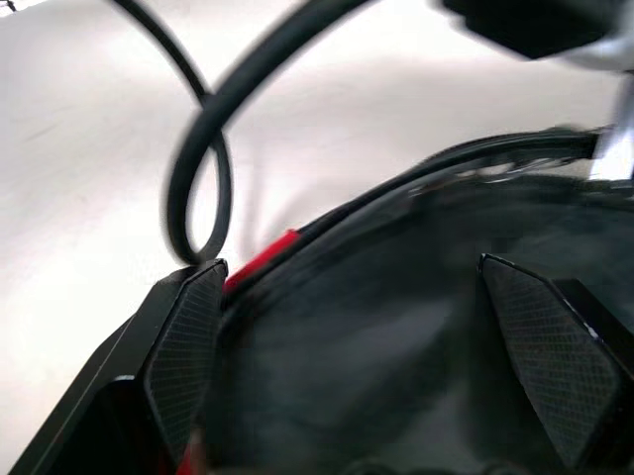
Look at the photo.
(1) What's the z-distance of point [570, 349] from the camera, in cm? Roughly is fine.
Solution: 7
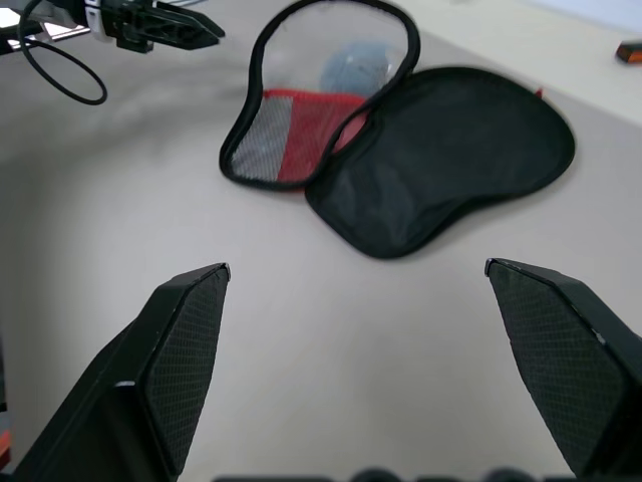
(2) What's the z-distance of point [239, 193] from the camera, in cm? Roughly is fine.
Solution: 37
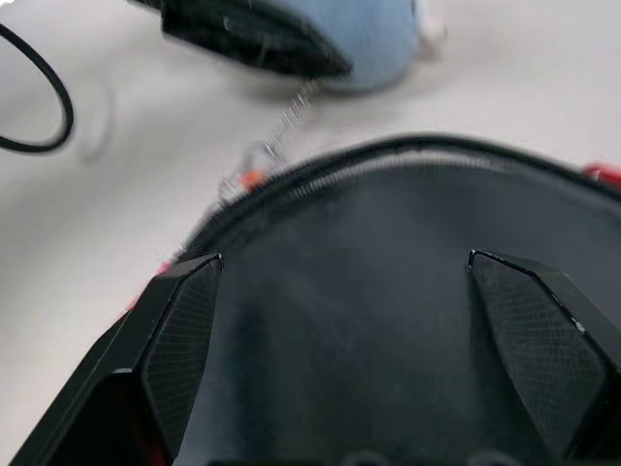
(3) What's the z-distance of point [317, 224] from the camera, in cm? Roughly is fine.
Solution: 13
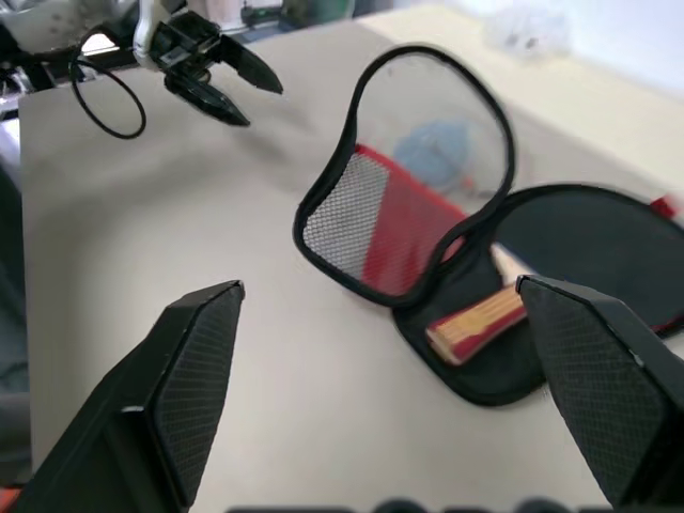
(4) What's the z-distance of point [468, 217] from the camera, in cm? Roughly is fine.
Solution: 35
